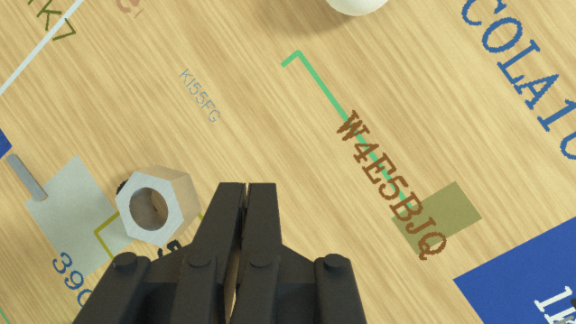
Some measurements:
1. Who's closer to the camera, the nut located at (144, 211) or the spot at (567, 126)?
The spot at (567, 126).
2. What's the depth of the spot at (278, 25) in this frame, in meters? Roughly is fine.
Approx. 0.21 m.
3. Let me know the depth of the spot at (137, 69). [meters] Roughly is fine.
Approx. 0.23 m.
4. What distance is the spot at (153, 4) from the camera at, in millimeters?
Approx. 225 mm.
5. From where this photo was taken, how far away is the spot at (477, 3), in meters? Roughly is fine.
Approx. 0.18 m.
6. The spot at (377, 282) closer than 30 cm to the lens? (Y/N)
Y.
